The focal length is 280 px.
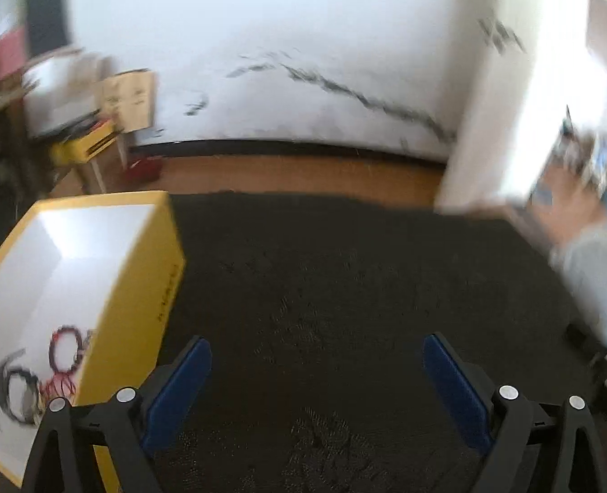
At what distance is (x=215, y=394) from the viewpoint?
219 mm

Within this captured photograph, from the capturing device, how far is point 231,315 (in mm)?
284

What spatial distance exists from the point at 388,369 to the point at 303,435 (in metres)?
0.107

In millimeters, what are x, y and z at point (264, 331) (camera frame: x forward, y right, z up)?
(274, -40, -87)

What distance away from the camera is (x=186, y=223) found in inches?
15.49

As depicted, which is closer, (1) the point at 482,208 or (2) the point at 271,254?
(2) the point at 271,254

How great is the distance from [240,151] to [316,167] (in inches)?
18.23

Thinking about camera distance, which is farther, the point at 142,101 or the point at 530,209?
the point at 530,209

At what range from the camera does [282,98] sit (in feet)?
4.439

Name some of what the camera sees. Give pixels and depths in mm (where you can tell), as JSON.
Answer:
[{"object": "yellow box", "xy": [142, 283], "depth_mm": 217}, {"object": "dark patterned table", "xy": [336, 283], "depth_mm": 328}, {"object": "blurred black watch", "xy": [16, 384]}, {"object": "red bead bracelet", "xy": [67, 344]}]

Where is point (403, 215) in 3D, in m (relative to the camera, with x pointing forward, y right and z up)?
(0.444, 0.168, 0.054)

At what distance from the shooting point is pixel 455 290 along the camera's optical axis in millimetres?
329

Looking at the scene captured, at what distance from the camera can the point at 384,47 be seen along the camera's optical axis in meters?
1.137

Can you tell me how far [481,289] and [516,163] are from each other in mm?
1498

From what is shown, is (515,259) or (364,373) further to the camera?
(515,259)

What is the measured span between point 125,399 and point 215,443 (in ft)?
0.572

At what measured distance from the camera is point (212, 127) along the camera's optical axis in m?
1.439

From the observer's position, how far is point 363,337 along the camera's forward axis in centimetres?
27.6
